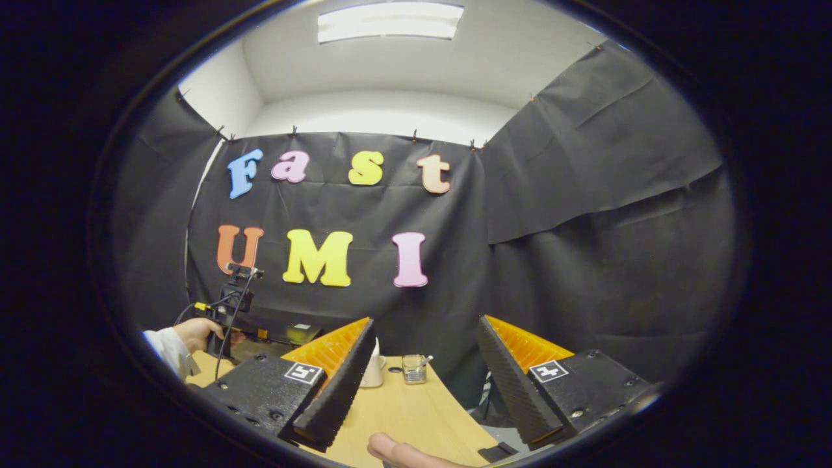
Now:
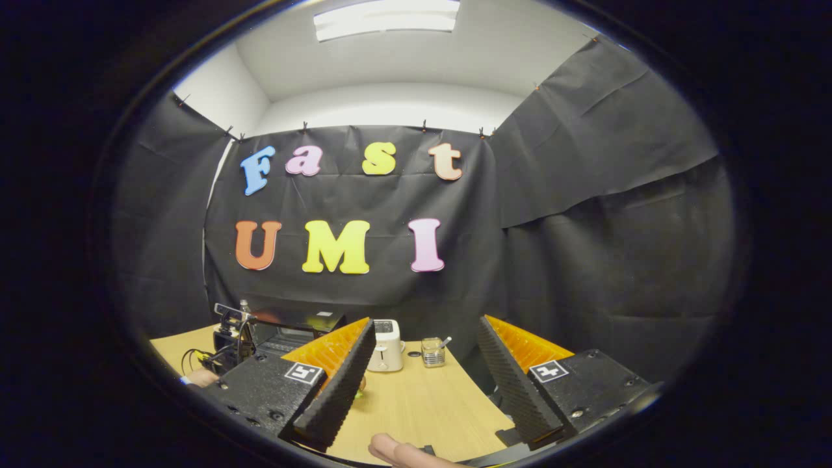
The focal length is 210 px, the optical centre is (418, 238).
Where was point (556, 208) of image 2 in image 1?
[546, 224]
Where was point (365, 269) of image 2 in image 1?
[347, 282]
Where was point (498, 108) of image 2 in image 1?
[490, 120]
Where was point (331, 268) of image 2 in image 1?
[312, 279]
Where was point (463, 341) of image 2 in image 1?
[446, 358]
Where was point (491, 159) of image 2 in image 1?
[480, 173]
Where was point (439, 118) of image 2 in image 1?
[430, 128]
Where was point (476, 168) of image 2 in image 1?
[464, 182]
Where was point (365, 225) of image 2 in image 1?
[348, 236]
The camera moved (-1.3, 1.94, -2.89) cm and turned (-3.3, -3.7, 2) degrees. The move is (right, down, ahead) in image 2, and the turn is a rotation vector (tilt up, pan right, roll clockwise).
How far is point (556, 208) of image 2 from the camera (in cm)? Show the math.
Same point in image 1: (546, 224)
Lens distortion: too large to triangulate
Depth by eye ≈ 69.6 cm
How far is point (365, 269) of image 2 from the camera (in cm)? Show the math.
Same point in image 1: (347, 282)
Lens distortion: too large to triangulate
Depth by eye ≈ 106.5 cm
